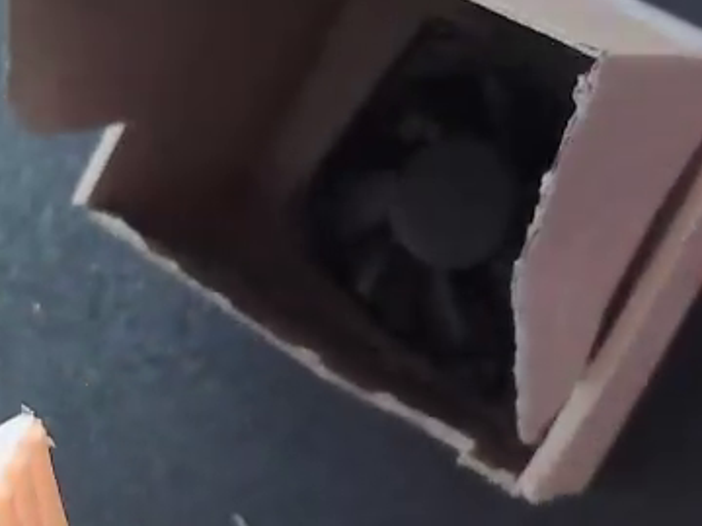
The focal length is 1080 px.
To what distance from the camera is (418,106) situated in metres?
0.365

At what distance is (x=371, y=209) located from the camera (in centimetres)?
36.2

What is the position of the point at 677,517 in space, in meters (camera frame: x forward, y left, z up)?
(0.333, -0.106, -0.084)

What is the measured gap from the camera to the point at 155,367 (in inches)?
16.15

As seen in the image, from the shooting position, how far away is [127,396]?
1.353ft

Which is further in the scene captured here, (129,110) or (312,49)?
(312,49)

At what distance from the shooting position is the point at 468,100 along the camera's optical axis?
35.9cm

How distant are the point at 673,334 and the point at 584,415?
0.297ft

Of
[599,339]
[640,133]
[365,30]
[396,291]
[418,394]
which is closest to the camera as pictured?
[640,133]

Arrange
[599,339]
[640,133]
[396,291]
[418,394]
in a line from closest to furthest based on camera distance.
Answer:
[640,133] < [599,339] < [418,394] < [396,291]

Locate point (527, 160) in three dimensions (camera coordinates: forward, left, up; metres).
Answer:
(0.348, -0.057, 0.034)

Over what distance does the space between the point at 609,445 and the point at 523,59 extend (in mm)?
133

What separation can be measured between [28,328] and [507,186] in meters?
0.217

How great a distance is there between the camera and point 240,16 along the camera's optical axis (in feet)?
1.152

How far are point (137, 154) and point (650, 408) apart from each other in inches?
7.35

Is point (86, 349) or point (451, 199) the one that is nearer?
point (451, 199)

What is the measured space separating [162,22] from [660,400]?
0.659 feet

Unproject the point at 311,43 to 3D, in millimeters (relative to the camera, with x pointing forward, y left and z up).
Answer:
(398, 16, 82)

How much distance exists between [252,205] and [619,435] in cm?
15.8

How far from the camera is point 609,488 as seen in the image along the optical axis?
1.124 feet

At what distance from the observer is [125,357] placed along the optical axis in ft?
1.365

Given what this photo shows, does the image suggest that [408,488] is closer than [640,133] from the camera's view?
No

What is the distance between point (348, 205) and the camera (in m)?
0.364
